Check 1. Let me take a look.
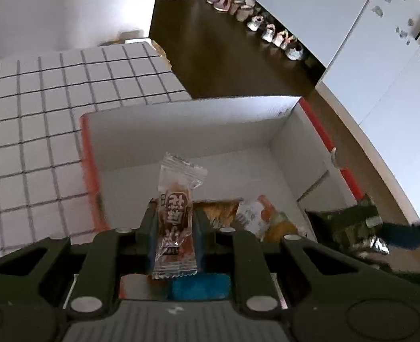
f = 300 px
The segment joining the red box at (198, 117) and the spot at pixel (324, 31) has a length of 181.3 centimetres.
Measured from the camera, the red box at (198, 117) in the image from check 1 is 34.3 centimetres away.
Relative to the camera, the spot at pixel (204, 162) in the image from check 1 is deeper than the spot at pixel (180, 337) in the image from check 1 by 36.1 centimetres.
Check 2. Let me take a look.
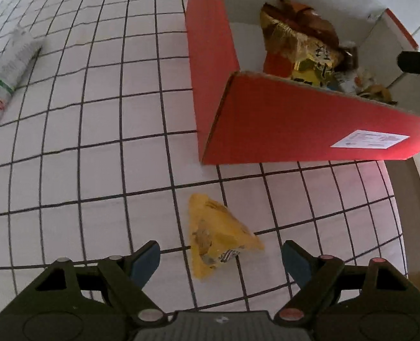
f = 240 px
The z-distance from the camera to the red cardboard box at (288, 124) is 14.2 centimetres.
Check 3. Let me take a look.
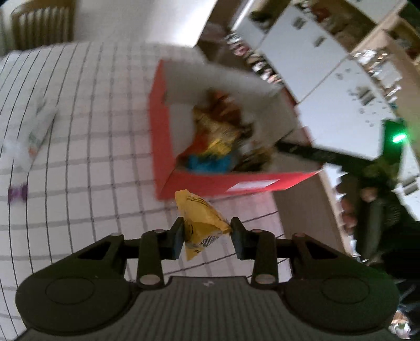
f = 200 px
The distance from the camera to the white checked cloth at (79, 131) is 28.6 centimetres.
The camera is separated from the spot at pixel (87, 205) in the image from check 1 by 33.2 centimetres.
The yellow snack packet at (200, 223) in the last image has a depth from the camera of 12.5 centimetres.
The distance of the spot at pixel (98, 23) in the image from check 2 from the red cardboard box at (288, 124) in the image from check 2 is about 27.9 centimetres.
